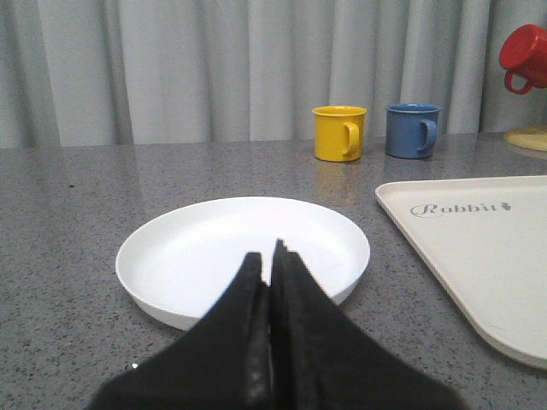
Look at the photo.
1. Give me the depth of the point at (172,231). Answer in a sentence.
It's about 36.4 centimetres away.
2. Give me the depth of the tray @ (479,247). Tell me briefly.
Approximately 33.6 centimetres.
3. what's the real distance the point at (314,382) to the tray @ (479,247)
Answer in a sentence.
It comes to 31.6 centimetres.
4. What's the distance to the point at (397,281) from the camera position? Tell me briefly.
Maybe 29.8 centimetres.
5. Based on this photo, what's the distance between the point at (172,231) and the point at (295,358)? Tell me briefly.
Somewhere around 30.5 centimetres.
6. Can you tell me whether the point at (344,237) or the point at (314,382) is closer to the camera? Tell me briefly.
The point at (314,382), it seems.
